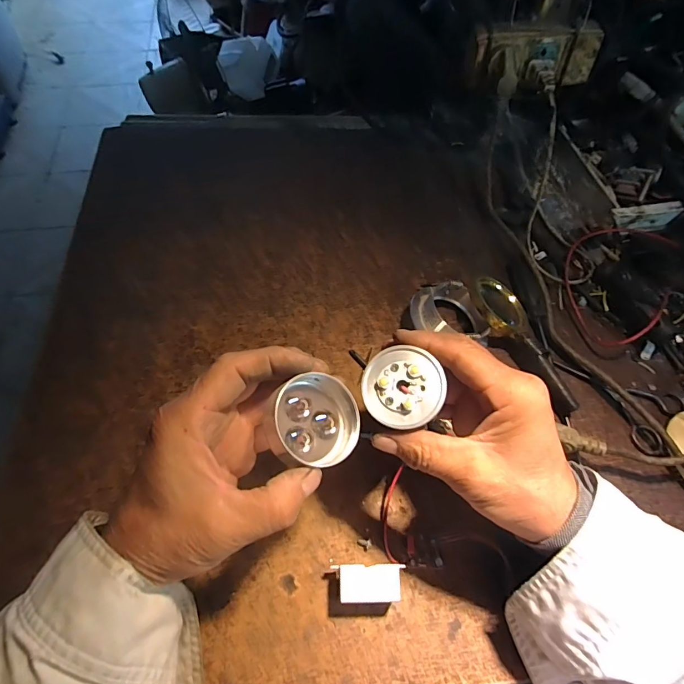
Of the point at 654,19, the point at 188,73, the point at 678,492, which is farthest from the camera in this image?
the point at 188,73

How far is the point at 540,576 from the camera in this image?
24.3cm

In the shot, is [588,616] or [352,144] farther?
[352,144]

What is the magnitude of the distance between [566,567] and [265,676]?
20.2 centimetres

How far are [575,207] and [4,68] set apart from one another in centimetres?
233.6

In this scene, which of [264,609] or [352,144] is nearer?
[264,609]

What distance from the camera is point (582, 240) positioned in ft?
1.579

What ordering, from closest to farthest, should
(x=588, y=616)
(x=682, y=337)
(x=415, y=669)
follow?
(x=588, y=616)
(x=415, y=669)
(x=682, y=337)

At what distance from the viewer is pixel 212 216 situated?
466mm

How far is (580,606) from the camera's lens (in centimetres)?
22.7

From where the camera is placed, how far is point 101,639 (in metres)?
0.196

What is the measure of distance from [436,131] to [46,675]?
2.074 feet

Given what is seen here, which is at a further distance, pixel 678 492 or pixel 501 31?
pixel 501 31

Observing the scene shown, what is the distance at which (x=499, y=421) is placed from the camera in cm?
23.5

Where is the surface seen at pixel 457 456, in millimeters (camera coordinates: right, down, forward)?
(67, 66, 238)

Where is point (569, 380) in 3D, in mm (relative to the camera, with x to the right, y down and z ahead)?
(219, 37, 396)

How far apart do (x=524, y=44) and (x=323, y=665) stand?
58.2 centimetres

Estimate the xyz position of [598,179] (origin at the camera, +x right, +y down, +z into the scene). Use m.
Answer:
(0.298, -0.188, 0.486)

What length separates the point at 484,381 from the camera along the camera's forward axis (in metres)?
0.239

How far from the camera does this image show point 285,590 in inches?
11.59

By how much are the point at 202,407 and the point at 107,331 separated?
219 millimetres

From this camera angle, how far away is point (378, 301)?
426 mm

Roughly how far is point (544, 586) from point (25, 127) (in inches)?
89.24
